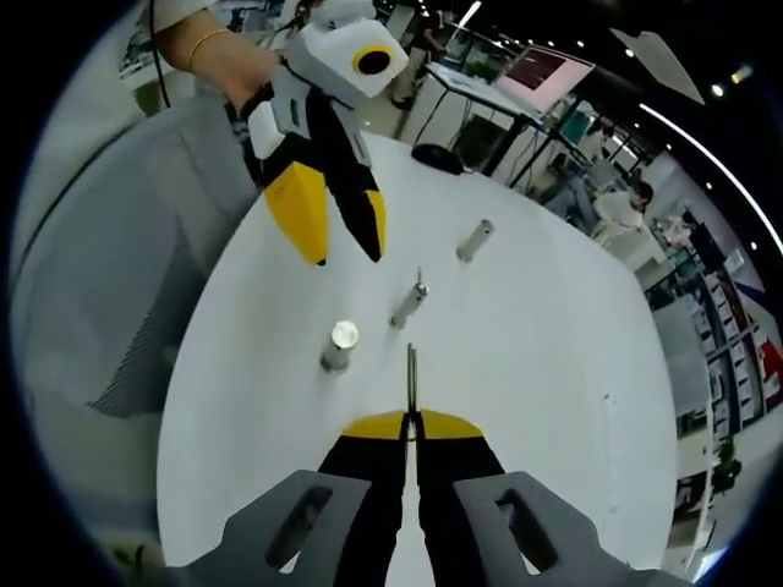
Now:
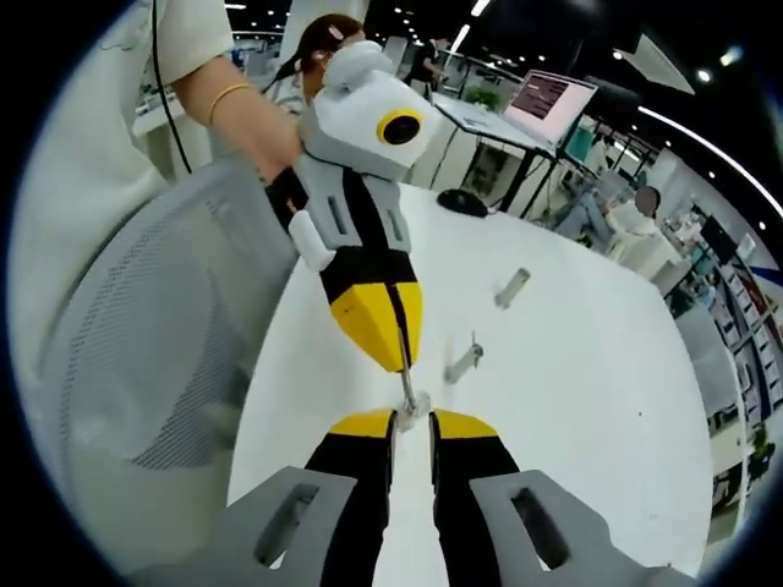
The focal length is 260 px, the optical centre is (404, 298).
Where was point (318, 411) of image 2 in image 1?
[256, 342]
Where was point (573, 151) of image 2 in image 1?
[567, 133]
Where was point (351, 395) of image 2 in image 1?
[290, 328]
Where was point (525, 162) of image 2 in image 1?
[512, 131]
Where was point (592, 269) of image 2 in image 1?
[567, 242]
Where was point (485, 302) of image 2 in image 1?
[446, 254]
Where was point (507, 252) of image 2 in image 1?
[477, 210]
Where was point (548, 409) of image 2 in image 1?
[503, 369]
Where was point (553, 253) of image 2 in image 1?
[528, 220]
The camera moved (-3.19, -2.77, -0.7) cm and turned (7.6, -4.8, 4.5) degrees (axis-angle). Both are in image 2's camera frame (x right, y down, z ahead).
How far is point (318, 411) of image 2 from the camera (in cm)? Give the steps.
Match in image 1: (256, 342)
Lens distortion: too large to triangulate
Depth by eye: about 21.2 cm
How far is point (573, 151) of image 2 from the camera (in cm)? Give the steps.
Match in image 1: (567, 133)
Lens distortion: too large to triangulate
Depth by eye: about 130.7 cm
